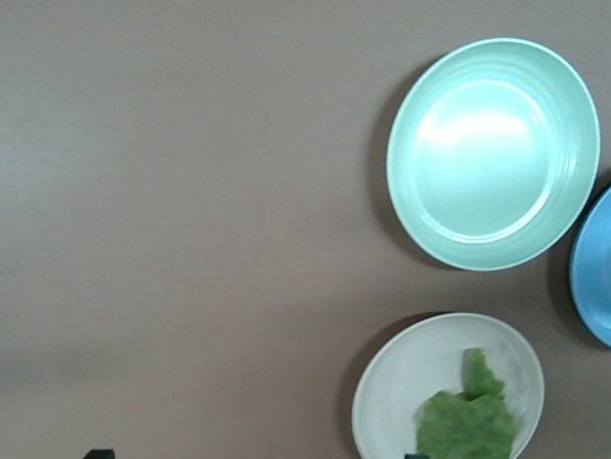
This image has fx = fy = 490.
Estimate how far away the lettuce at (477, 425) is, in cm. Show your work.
True size ≈ 10.3 cm
Opposite edges: (436, 393), (511, 451)
Apparent size = √((511 - 436)² + (451 - 393)²) = 95 px
Depth = focal length · true size / apparent size = 490 · 10.3 / 95 = 53.1 cm
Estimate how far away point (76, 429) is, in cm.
46.6
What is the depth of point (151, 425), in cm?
47.5
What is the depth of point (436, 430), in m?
0.501
